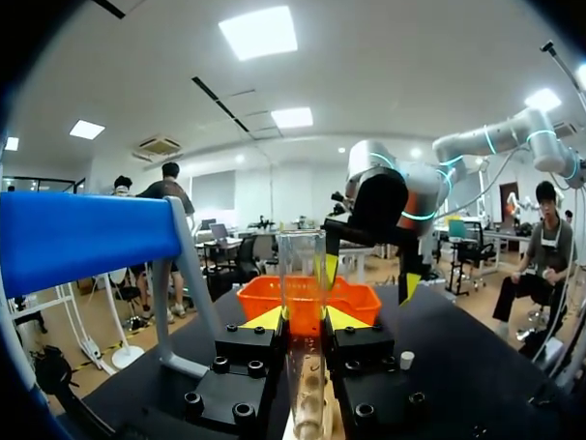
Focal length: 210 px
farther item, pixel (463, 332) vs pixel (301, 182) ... pixel (301, 182)
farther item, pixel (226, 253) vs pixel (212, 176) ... pixel (212, 176)
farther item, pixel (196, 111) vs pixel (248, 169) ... pixel (248, 169)
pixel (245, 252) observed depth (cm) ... 241
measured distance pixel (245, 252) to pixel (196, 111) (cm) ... 214
